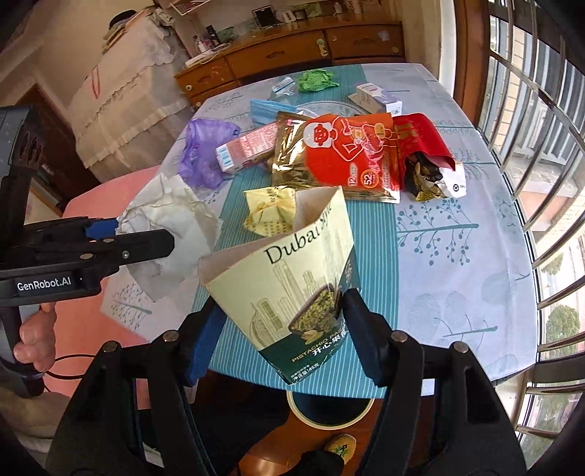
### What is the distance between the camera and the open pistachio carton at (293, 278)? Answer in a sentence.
Seen from the camera, the open pistachio carton at (293, 278) lies at a depth of 9.2 centimeters.

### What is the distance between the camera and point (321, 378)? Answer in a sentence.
Seen from the camera, point (321, 378) lies at a depth of 17.0 centimeters.

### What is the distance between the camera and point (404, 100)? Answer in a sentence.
Seen from the camera, point (404, 100) lies at a depth of 32.7 centimeters.

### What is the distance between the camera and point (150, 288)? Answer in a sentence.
Seen from the camera, point (150, 288) lies at a depth of 15.1 centimeters.

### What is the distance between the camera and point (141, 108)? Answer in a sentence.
Seen from the camera, point (141, 108) lies at a depth of 102.9 centimeters.

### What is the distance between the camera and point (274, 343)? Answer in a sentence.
Seen from the camera, point (274, 343) lies at a depth of 10.0 centimeters.

